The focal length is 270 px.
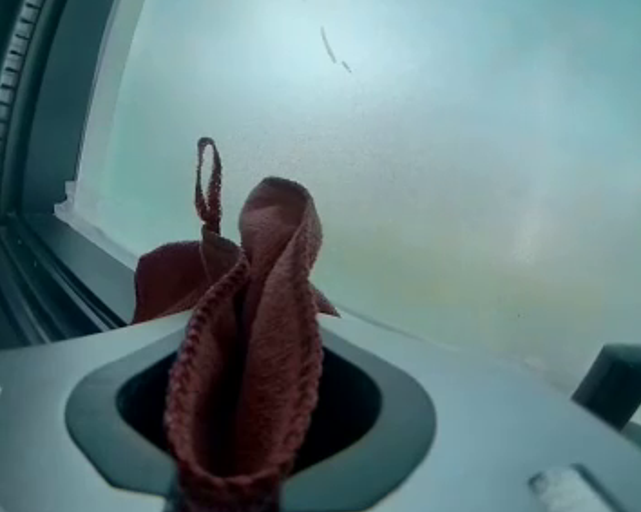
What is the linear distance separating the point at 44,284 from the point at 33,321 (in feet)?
0.11

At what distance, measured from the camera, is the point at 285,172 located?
0.438ft

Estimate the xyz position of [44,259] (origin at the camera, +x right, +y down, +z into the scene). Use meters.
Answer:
(-0.179, 0.016, 0.129)

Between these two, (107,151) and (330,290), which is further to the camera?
(107,151)

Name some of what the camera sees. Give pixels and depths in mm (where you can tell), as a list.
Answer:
- red cloth (248, 342)
- frosted pane (493, 53): 97 mm

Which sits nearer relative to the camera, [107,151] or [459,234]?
[459,234]

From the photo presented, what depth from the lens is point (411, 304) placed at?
0.13m

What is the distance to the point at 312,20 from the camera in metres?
0.11

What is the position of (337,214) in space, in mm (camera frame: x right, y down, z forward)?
(8, -19, 131)

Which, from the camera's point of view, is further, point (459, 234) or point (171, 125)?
point (171, 125)

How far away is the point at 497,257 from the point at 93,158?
0.958 ft

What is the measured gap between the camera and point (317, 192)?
13.1 cm

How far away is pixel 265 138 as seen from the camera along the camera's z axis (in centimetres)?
13.3

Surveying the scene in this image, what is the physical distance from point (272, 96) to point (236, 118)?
0.083 feet

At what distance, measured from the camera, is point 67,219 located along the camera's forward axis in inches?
7.18

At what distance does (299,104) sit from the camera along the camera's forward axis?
0.12 metres

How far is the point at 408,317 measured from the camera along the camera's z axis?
5.19 inches

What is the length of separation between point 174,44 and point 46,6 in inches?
5.27
